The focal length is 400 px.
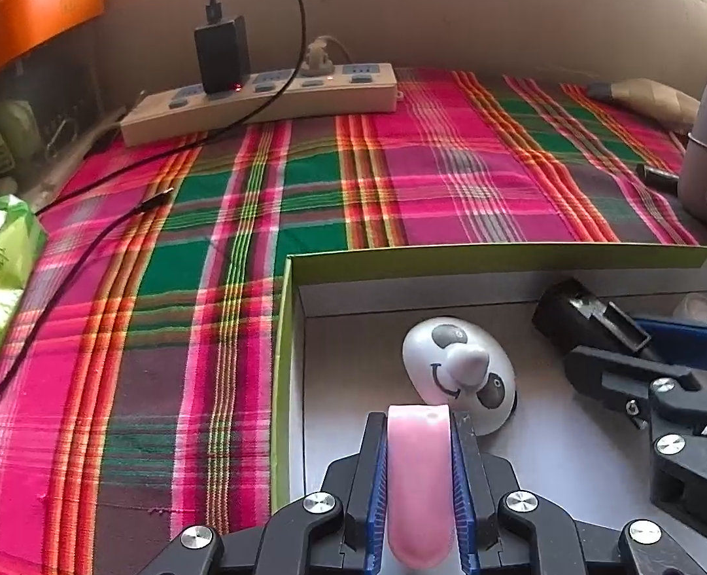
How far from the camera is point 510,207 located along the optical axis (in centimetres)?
22.2

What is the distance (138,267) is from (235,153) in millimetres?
123

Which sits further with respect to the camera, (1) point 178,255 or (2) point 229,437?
(1) point 178,255

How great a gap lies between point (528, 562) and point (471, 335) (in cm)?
8.5

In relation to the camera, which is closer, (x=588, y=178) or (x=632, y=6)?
(x=588, y=178)

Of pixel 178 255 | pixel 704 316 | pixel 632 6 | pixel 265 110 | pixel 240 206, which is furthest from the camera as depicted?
pixel 632 6

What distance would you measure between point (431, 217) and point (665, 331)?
134 millimetres

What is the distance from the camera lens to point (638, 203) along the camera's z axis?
231mm

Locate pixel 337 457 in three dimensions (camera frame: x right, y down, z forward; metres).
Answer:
(-0.007, 0.057, 0.129)

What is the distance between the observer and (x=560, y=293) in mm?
146

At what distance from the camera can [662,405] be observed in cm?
8.2

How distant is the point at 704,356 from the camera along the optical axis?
10.5 centimetres

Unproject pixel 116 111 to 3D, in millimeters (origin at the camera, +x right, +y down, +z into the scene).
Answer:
(-312, -228, 420)

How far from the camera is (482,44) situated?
41.2cm

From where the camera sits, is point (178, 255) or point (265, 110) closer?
point (178, 255)

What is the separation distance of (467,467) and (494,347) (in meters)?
0.060

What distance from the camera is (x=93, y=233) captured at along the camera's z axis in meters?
0.233

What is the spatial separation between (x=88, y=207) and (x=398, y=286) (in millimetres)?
254

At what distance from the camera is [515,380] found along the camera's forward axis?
144 millimetres

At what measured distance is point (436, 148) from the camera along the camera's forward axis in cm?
27.0

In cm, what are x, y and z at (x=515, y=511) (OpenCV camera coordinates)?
(3.2, 4.6, 6.8)

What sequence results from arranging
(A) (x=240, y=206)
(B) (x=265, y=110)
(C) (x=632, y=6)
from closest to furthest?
(A) (x=240, y=206)
(B) (x=265, y=110)
(C) (x=632, y=6)

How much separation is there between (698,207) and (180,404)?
341 mm
